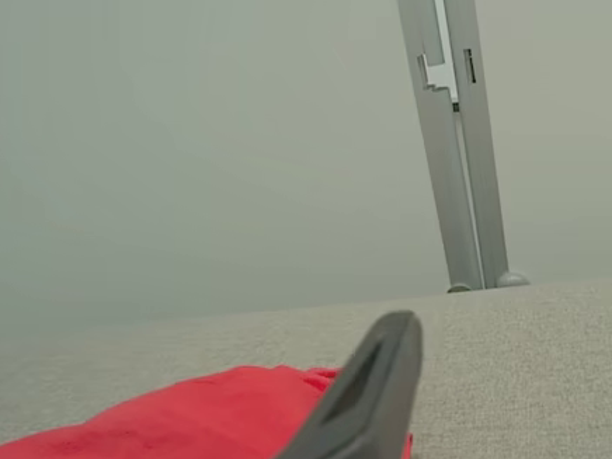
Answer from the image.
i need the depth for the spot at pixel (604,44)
Roughly 62.5cm.

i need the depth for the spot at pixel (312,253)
Roughly 80.1cm.

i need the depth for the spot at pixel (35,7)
Roughly 77.1cm.

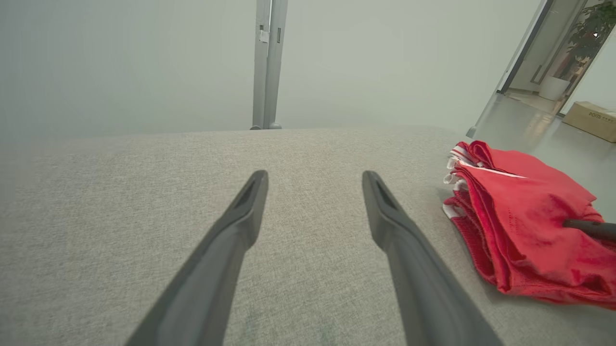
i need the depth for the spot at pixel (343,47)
Roughly 66.1cm.

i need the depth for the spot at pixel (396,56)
Roughly 73.5cm.

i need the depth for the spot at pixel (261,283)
Roughly 16.5cm.

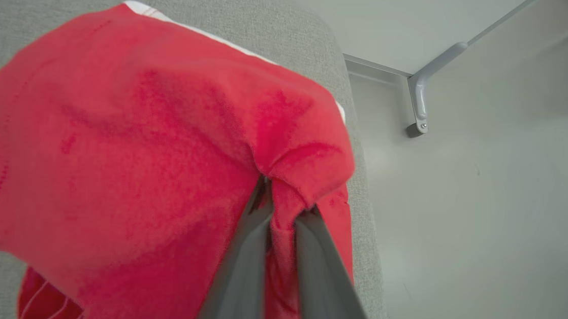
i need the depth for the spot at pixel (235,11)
Roughly 24.8cm.

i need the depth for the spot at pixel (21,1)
Roughly 16.2cm.

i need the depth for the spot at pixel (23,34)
Roughly 15.7cm.

